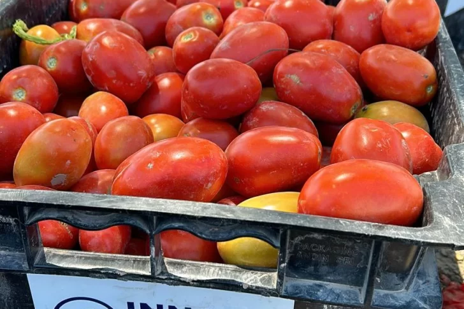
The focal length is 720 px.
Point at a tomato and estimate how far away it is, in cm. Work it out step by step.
Position in the image: (363, 192)
Endpoints: (302, 190), (422, 196)
Size in pixels = √((422 − 302)² + (196 − 190)²) = 120 px
True size ≈ 7.8 cm
Distance from the camera = focal length × true size / size in pixels = 720 × 7.8 / 120 = 46.8 cm
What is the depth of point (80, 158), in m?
0.562
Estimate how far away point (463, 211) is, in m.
0.452
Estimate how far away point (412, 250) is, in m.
0.439
